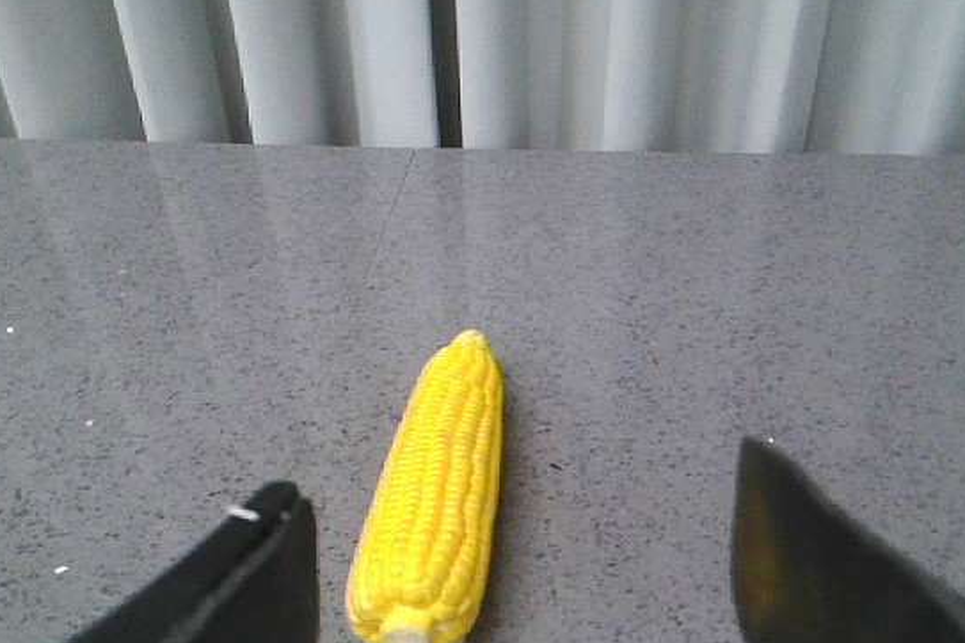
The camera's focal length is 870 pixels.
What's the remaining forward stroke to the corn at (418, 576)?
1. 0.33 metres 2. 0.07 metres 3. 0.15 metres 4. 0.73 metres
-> 3. 0.15 metres
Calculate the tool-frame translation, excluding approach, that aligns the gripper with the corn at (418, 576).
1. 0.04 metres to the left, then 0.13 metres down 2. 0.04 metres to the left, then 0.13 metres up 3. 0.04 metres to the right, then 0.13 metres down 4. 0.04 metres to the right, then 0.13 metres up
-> 1. 0.04 metres to the left, then 0.13 metres down
